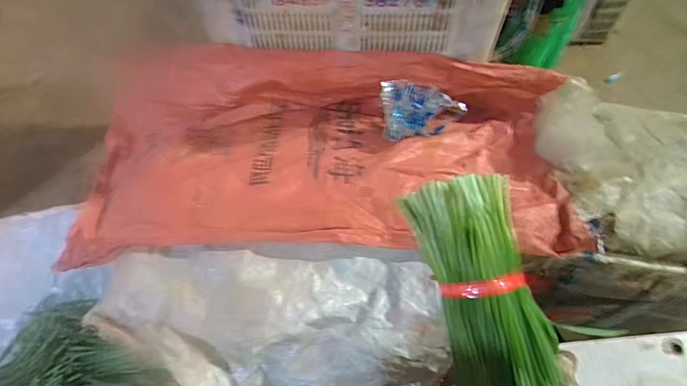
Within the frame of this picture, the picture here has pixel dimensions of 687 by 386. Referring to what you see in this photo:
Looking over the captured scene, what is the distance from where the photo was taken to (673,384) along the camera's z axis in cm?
66.6

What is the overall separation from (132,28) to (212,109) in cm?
133.7

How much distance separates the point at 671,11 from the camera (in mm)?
1278

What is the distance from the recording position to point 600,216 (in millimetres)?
724

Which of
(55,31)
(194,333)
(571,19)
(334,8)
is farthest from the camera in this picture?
(55,31)

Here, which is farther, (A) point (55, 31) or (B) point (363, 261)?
(A) point (55, 31)

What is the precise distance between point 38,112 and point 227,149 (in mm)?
1276

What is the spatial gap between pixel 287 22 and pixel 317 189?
14.01 inches

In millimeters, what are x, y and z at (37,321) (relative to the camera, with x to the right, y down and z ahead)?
(-745, 313, 1001)

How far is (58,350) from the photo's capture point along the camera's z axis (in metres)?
0.88

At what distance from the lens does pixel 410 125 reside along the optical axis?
803mm

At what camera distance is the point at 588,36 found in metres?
1.71

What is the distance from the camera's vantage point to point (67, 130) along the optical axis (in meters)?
1.58

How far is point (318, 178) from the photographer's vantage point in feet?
2.45

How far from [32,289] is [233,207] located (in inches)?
29.35

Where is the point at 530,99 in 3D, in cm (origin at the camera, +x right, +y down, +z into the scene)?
(38.1, -19.0, 85.2)

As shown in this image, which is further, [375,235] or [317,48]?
[317,48]

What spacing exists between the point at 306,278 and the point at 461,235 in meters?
0.37

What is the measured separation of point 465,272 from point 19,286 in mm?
1214

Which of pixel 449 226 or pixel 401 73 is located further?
pixel 401 73

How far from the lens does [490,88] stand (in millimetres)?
879

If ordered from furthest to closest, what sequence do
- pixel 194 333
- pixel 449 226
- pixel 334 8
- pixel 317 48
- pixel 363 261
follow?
pixel 317 48, pixel 334 8, pixel 363 261, pixel 194 333, pixel 449 226

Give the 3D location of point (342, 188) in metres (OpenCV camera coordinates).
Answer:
(-0.001, -0.008, 0.727)
